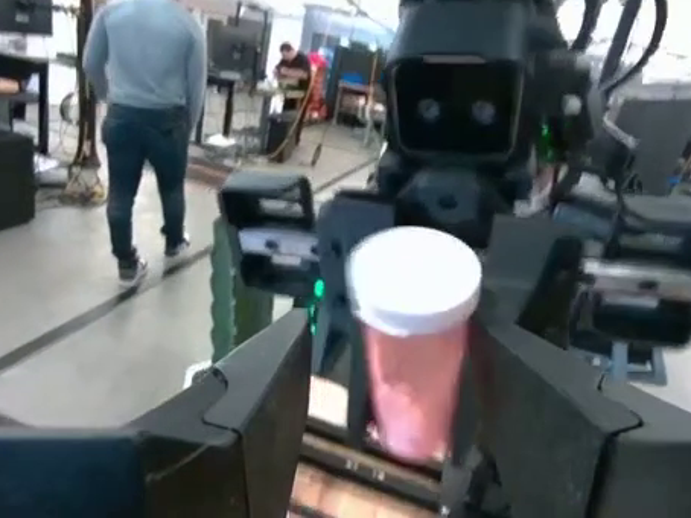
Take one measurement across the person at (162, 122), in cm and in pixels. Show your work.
Actual size: about 47.9 cm
Edge pixels: (102, 132), (200, 116)
Apparent size = sqrt((200 - 102)^2 + (132 - 116)^2) = 99 px
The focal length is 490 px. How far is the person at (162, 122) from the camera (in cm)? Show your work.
Depth = focal length * actual size / apparent size = 490 * 47.9 / 99 = 237.1 cm
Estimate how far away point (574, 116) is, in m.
0.228
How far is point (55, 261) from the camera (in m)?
2.779
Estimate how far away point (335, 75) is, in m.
5.706
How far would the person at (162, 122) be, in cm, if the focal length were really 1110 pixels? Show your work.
Depth = focal length * actual size / apparent size = 1110 * 47.9 / 99 = 537.1 cm
